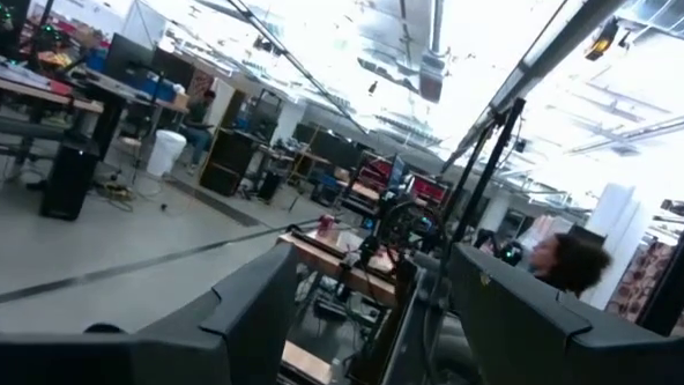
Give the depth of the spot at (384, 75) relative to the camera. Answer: around 548.3 centimetres
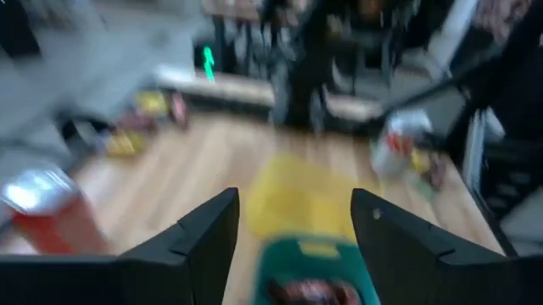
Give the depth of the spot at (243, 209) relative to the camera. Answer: around 44.8 centimetres
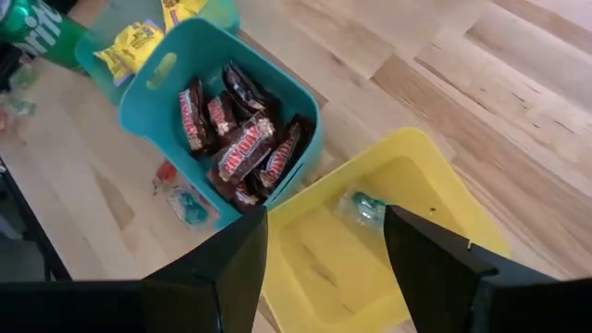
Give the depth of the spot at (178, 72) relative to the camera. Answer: around 34.5 centimetres
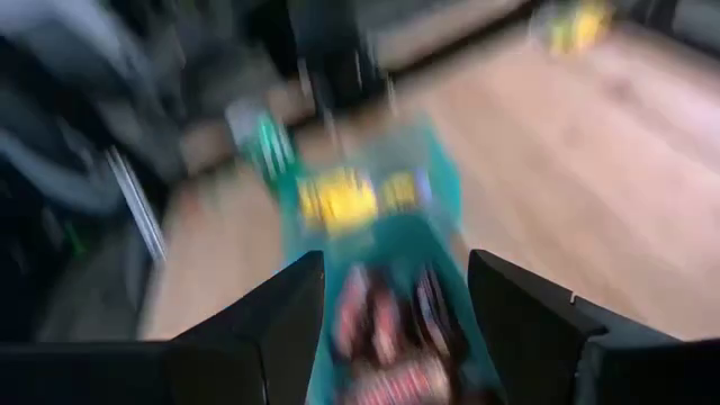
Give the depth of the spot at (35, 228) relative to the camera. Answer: around 62.8 centimetres
